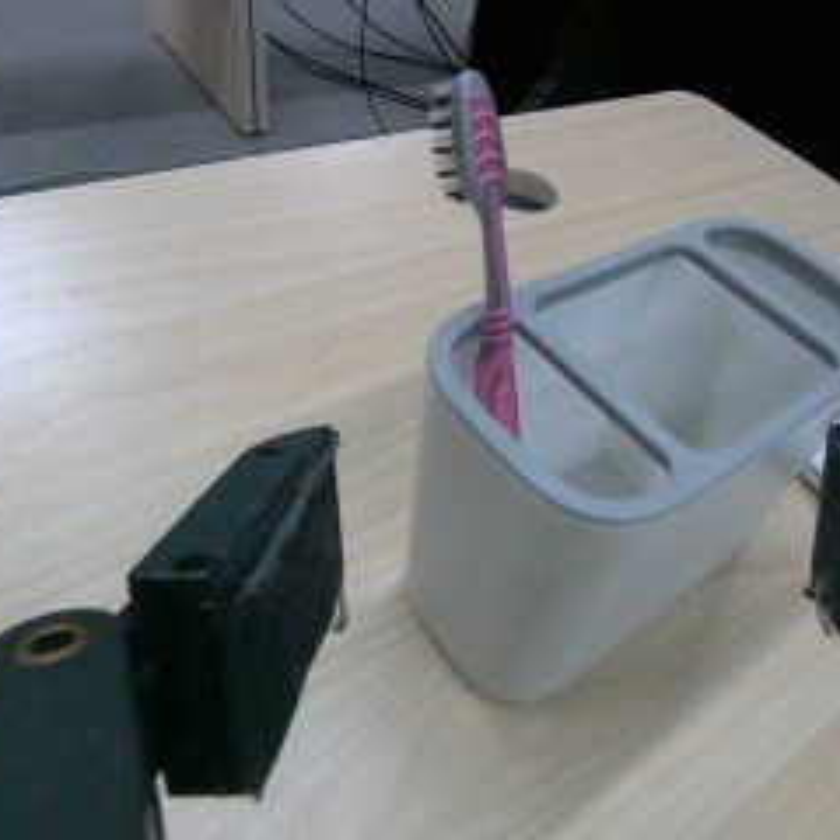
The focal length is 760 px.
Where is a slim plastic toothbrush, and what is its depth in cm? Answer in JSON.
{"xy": [463, 113], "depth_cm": 17.4}
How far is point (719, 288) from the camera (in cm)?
24.7
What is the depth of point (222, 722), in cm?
6.7
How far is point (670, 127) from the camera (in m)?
0.575
